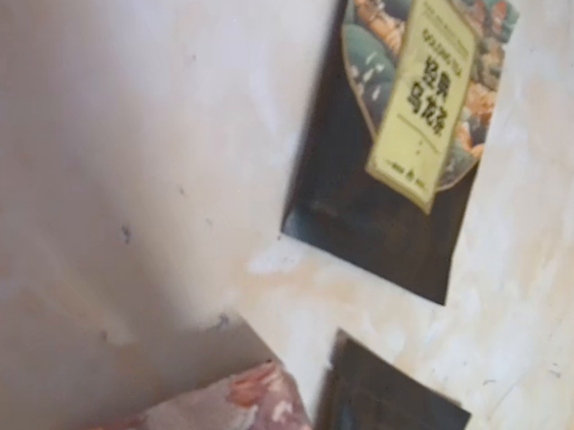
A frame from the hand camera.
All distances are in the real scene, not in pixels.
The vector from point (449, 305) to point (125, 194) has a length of 0.128 m.
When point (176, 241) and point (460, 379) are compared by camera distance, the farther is point (460, 379).
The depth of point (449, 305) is 0.197 m.
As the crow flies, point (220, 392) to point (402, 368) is 0.083 m.
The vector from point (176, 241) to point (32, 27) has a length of 0.046 m.
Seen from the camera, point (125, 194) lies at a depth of 0.103 m.
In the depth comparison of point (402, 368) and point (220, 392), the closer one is point (220, 392).
